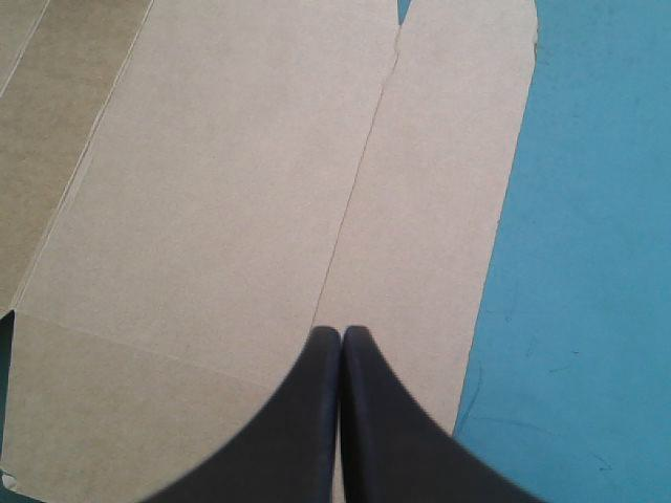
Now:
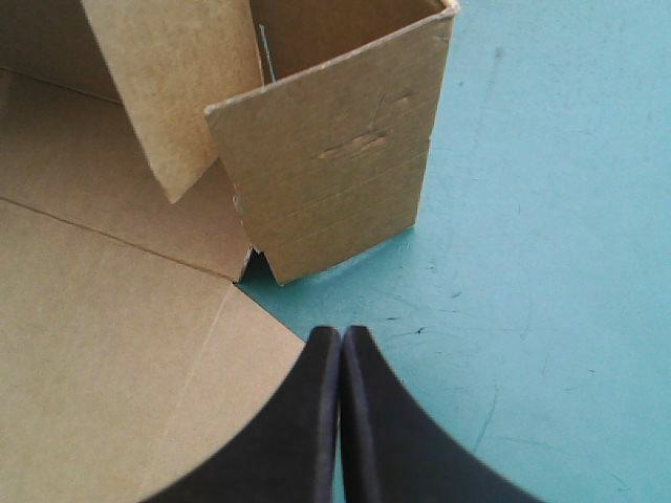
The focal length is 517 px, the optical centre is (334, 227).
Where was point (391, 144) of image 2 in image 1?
moved
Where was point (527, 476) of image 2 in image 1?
[511, 456]
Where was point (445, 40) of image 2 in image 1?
moved
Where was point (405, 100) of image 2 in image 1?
moved
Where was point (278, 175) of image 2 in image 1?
moved
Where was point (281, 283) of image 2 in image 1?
moved
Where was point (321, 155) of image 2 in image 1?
moved
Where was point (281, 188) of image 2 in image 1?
moved
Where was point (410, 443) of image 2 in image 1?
on the gripper
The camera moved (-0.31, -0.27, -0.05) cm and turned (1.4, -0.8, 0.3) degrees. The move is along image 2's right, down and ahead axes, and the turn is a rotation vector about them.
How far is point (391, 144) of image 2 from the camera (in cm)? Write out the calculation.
Match in image 1: it moved, so can't triangulate
Estimated depth ≈ 23.9 cm
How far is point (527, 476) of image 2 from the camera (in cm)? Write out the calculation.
Match in image 1: (511, 456)
Lens distortion: small
Without the rotation = (511, 456) rotated by (-1.4, 0.8, -0.3) degrees = (522, 471)
Disparity in x = 522 - 527 = -5 px, too small to triangulate
Estimated depth ≈ 29.7 cm
